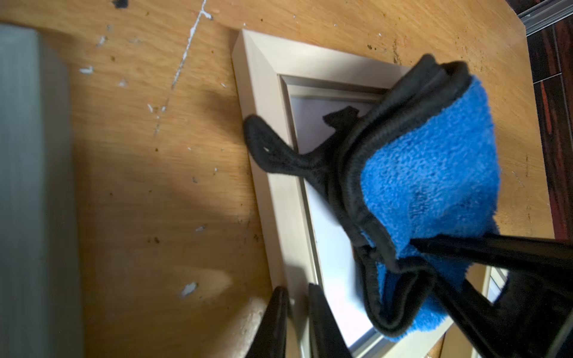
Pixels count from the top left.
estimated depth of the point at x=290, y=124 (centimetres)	10.2
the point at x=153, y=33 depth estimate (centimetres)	9.2
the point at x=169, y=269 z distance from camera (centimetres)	8.6
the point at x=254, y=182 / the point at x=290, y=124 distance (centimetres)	3.4
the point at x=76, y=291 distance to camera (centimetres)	7.2
